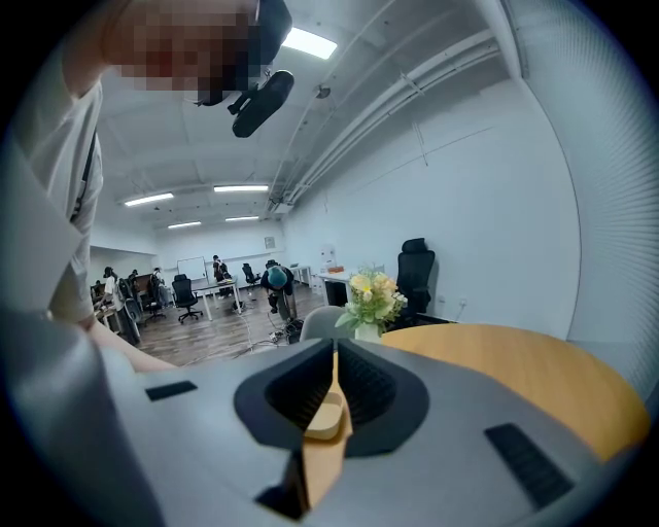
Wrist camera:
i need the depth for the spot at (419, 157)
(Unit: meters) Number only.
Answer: 1.622
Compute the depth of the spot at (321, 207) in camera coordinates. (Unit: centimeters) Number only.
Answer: 390.8
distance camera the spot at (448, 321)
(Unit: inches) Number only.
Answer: 65.4
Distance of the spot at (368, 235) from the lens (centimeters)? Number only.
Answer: 270.3
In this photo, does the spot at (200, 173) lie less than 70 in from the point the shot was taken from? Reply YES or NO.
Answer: NO.
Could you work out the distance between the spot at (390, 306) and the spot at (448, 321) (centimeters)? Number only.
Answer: 204.7
